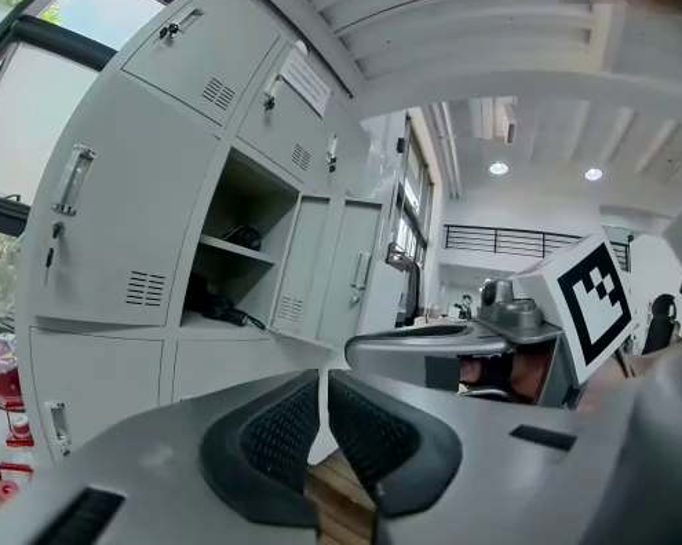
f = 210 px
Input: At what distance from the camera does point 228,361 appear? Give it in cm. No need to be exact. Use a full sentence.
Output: The distance between the lens and point 228,361 is 45 cm.
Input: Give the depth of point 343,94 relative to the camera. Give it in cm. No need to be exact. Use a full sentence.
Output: The depth at point 343,94 is 138 cm.
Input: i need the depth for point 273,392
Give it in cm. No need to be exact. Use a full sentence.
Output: In this image, the depth of point 273,392 is roughly 8 cm.
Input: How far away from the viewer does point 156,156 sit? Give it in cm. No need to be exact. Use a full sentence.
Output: From the viewpoint of this photo, point 156,156 is 25 cm away.
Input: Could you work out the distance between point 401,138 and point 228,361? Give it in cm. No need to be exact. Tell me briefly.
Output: Straight-line distance, point 401,138 to point 228,361: 303 cm.
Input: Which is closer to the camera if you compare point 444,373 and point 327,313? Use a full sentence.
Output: Looking at point 444,373 and point 327,313, what sits nearer the lens is point 444,373.
